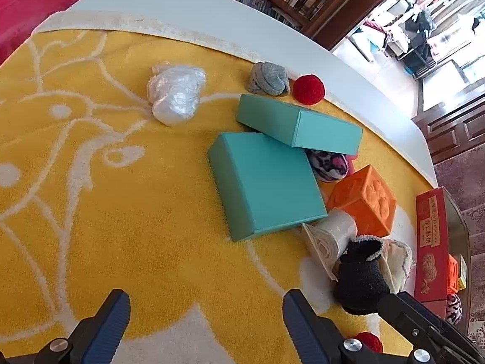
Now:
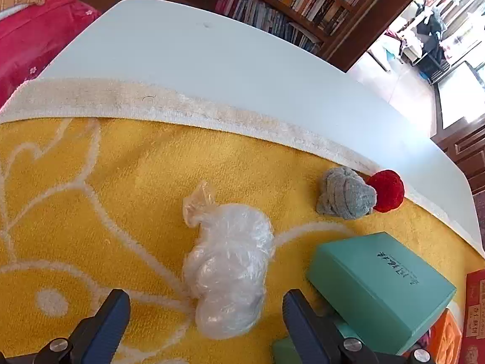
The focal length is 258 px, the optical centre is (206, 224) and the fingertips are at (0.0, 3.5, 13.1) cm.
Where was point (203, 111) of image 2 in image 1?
[172, 30]
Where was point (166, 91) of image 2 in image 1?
[150, 18]
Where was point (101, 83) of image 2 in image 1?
[108, 13]
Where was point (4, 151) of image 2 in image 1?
[40, 44]
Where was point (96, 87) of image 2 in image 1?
[105, 15]
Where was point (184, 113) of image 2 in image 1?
[159, 30]
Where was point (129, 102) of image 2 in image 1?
[126, 22]
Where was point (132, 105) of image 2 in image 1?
[128, 24]
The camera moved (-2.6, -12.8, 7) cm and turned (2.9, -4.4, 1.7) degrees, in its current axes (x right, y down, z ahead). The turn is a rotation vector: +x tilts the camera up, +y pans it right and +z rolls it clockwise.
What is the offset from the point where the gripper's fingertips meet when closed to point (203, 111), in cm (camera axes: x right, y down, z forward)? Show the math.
Same point in image 1: (172, 30)
Lens distortion: too large to triangulate
Estimated depth ≈ 18.1 cm
Right of the camera ≈ -0.2 cm
Down from the camera ≈ -8.5 cm
Offset = (right, down, depth) - fingertips = (-0.2, -8.5, 18.1) - (0.0, 3.5, 13.1) = (-0.2, -12.0, 5.0) cm
Would the fingertips close on that exact spot? no
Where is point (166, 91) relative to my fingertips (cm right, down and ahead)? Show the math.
Same point in image 1: (150, 18)
Lens distortion: too large to triangulate
Estimated depth ≈ 17.3 cm
Right of the camera ≈ -3.0 cm
Down from the camera ≈ -9.9 cm
Offset = (right, down, depth) - fingertips = (-3.0, -9.9, 17.3) - (0.0, 3.5, 13.1) = (-3.0, -13.4, 4.2) cm
Would the fingertips close on that exact spot? no
